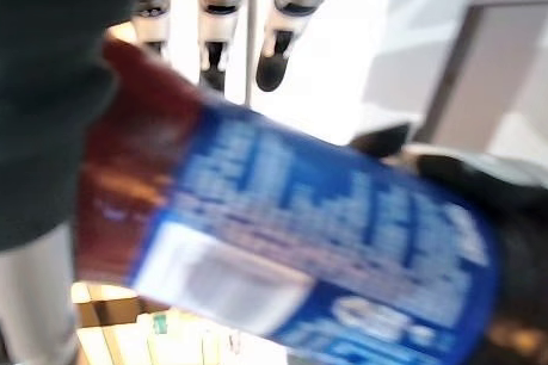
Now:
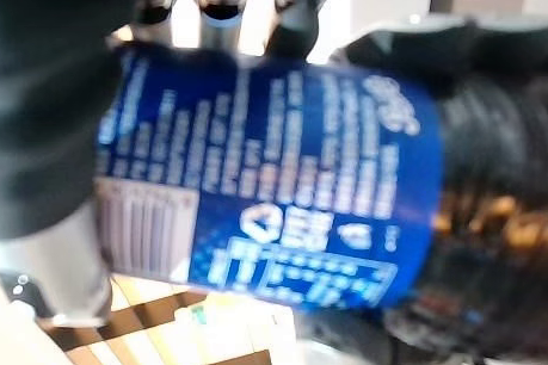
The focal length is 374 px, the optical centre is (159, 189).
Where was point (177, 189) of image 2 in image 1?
moved
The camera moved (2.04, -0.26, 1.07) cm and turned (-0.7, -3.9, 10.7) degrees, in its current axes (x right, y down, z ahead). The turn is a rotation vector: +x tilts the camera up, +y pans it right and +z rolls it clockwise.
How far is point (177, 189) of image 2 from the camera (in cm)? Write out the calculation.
Match in image 1: it moved, so can't triangulate
Depth by eye ≈ 8.2 cm
